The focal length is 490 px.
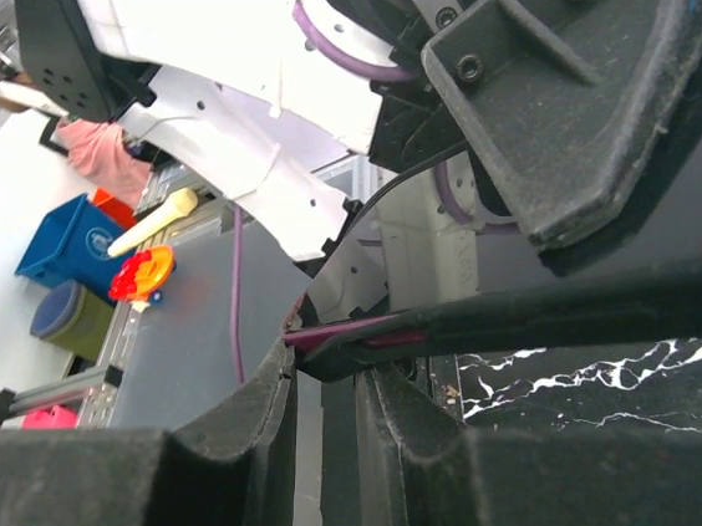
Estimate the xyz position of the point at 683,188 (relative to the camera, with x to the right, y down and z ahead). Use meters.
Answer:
(0.043, -0.010, 0.064)

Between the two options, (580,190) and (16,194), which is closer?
(580,190)

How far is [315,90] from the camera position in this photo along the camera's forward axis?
0.871ft

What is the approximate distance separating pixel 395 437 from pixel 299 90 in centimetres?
23.5

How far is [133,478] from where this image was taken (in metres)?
0.03

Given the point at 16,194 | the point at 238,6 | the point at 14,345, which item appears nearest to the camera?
the point at 238,6

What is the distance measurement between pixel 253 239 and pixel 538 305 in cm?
73.4

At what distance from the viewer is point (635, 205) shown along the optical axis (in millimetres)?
68

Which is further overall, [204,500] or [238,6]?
[238,6]

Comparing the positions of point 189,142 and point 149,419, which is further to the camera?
point 149,419

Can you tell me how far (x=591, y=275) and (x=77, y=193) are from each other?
113.02 inches

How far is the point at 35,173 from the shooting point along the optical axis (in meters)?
2.35

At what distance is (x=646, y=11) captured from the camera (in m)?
0.09

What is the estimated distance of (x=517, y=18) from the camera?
0.359ft

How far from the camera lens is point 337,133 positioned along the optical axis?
0.28 metres

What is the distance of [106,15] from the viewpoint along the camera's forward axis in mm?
271

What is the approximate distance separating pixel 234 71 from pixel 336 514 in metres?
0.39

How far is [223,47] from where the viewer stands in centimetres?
26.7

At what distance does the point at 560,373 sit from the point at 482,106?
0.37 m

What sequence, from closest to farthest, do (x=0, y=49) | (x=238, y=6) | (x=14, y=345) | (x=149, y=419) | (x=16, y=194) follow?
(x=238, y=6) → (x=149, y=419) → (x=0, y=49) → (x=14, y=345) → (x=16, y=194)

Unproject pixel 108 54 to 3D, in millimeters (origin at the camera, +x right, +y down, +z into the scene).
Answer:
(-147, -127, 294)

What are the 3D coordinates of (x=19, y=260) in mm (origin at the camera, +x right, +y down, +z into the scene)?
(-1511, -12, 2159)

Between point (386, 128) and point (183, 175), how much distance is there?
807 millimetres
